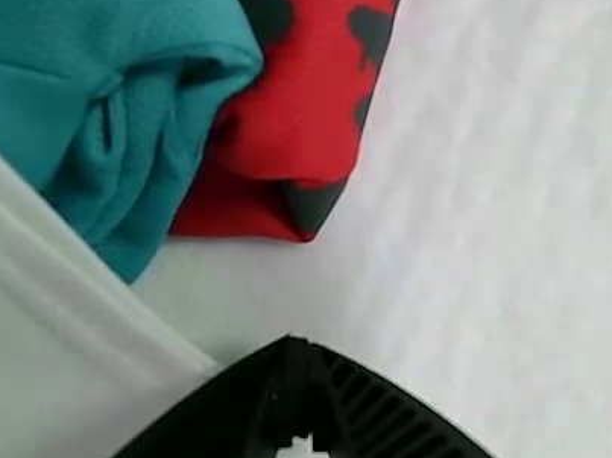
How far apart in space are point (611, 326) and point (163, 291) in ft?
0.358

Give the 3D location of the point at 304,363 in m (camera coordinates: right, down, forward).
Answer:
(0.000, 0.024, 0.123)

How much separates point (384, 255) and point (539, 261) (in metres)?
0.040

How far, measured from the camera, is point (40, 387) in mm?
125

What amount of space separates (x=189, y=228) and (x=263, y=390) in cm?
4.1

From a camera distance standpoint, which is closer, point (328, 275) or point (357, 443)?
point (357, 443)

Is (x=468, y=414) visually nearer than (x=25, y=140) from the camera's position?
No

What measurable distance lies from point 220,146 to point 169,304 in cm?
4.0

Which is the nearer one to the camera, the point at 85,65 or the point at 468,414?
the point at 85,65

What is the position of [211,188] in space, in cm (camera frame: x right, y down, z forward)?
(-1.8, -0.8, 13.4)

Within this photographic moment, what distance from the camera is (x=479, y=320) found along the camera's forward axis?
159mm

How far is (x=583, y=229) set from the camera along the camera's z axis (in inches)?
6.64

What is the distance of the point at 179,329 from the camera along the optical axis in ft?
0.473

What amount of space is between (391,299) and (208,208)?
46 millimetres

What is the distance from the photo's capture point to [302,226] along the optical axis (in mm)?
138

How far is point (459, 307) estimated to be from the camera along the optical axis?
0.157 metres

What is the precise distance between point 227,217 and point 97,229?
0.025 m

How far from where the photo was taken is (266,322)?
14.7 centimetres

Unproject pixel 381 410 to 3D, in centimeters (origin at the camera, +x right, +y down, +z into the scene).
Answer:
(1.2, 2.8, 10.6)

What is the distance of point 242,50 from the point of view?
0.109 metres

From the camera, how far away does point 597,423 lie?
16.6 centimetres
